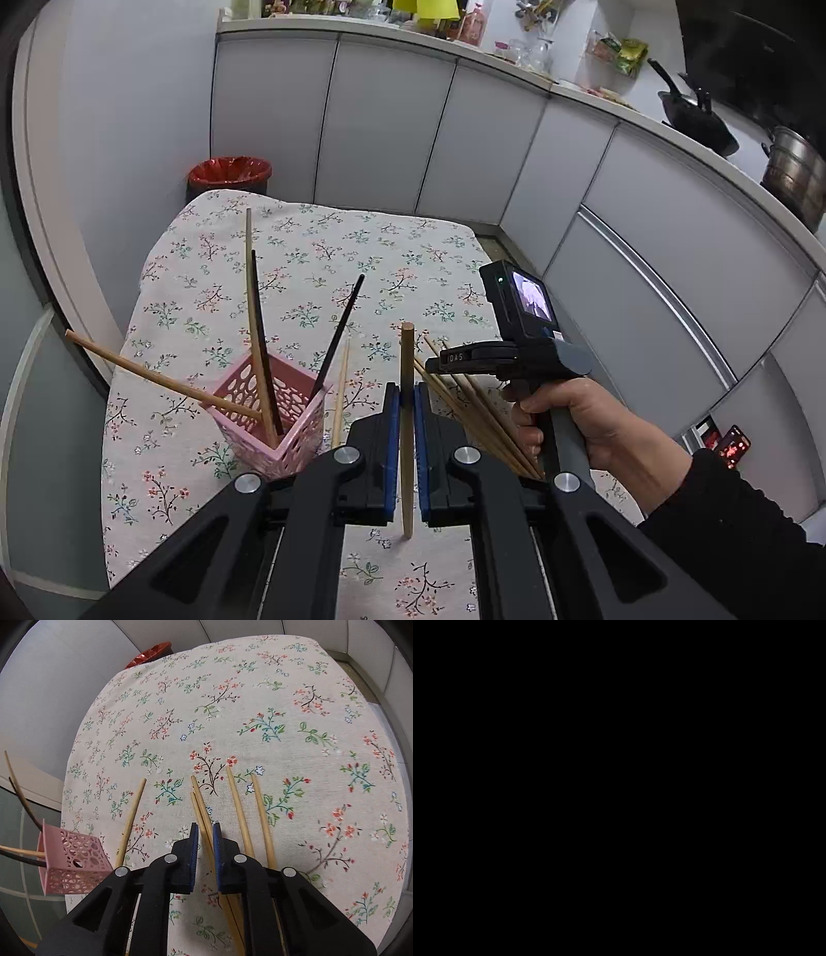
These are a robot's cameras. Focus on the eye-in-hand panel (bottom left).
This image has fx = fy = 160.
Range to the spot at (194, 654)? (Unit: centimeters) around 25 centimeters
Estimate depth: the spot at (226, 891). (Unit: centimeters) around 7 centimeters
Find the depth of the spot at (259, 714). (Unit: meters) around 0.15 meters
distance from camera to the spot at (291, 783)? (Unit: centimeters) around 12 centimeters
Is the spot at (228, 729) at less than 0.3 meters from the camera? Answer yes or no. yes
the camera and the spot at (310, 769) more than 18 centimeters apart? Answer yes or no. no
